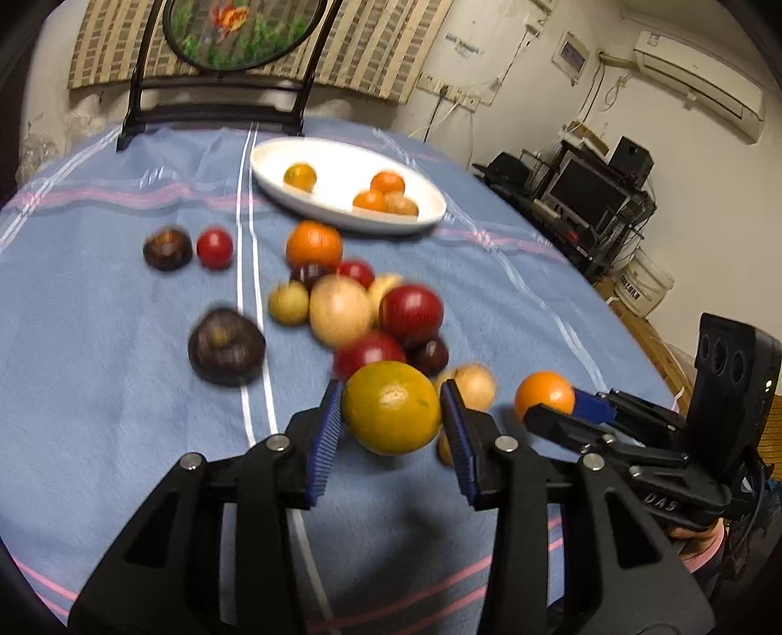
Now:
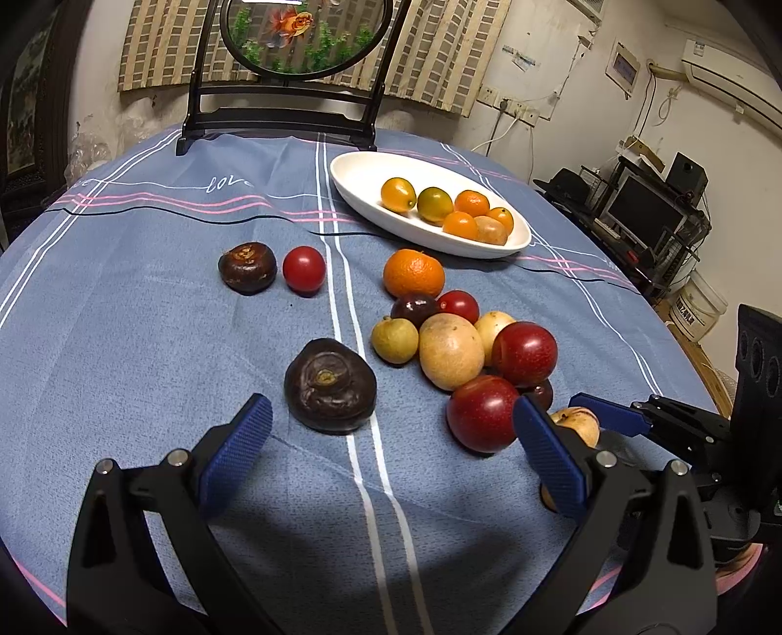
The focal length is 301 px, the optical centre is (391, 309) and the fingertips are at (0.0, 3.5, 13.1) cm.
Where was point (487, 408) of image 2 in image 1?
[361, 358]
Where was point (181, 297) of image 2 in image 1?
[110, 278]
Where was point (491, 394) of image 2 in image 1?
[369, 347]
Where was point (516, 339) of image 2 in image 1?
[397, 296]
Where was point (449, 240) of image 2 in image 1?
[355, 216]
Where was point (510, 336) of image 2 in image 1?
[392, 294]
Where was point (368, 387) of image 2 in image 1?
[254, 343]
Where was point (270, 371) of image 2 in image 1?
[179, 336]
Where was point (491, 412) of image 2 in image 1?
[366, 361]
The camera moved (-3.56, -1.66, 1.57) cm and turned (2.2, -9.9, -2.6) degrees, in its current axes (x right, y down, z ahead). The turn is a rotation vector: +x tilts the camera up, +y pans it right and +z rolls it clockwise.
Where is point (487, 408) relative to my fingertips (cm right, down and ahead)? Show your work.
Match in image 1: (361, 358)
Lens distortion: too large to triangulate
Depth ~ 13.1 cm
Right of the camera ~ 4.5 cm
Down from the camera ~ 4.6 cm
Offset = (right, down, depth) - fingertips = (4.5, 4.6, 13.1) - (0.0, 3.5, 13.1) = (4.5, 1.1, 0.0) cm
Between the fingers? maybe
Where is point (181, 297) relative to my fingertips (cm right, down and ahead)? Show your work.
Match in image 1: (110, 278)
Lens distortion: too large to triangulate
Depth ~ 16.2 cm
Right of the camera ~ -13.7 cm
Down from the camera ~ -0.8 cm
Offset = (right, down, depth) - fingertips = (-13.7, -0.8, 16.2) - (0.0, 3.5, 13.1) = (-13.7, -4.3, 3.1) cm
Between the fingers? no
